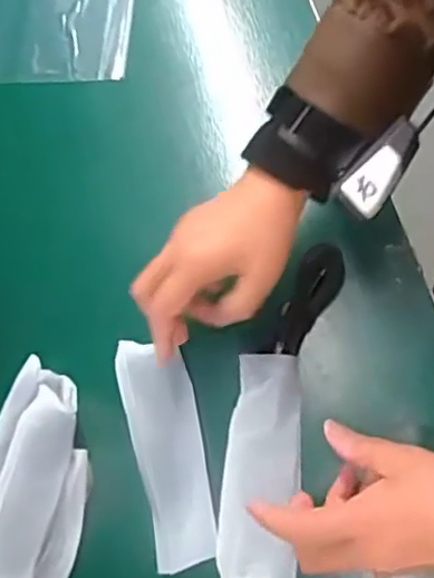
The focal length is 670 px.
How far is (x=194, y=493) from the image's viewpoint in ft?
1.593

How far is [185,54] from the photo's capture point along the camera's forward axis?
0.595 metres

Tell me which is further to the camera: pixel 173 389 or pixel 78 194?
pixel 78 194

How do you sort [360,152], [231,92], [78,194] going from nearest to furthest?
1. [360,152]
2. [231,92]
3. [78,194]

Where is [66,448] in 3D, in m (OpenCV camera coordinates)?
(-0.106, 0.110, 0.504)

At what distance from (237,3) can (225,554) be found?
45.9 cm

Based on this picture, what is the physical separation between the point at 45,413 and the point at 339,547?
22.2 centimetres

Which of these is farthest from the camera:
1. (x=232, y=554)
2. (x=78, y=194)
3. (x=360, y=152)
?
(x=78, y=194)

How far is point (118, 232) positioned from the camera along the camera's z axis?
67.3cm

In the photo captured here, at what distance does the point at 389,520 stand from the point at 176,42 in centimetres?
43.1

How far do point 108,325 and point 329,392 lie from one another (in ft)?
0.887

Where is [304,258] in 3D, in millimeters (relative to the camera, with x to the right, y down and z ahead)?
(68, -25, 523)

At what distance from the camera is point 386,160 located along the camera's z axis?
41.5cm

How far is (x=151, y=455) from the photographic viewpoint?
495mm

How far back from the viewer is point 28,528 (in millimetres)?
490

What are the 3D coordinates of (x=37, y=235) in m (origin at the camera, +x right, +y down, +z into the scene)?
(-0.175, -0.054, 0.671)

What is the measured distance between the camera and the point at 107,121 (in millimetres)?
618

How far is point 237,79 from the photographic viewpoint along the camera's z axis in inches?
22.87

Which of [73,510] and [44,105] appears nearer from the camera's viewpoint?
[73,510]

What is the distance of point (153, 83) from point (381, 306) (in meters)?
0.282

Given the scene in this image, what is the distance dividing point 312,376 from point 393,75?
0.765ft

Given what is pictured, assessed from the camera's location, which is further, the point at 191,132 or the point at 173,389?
the point at 191,132

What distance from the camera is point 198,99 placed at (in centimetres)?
58.3
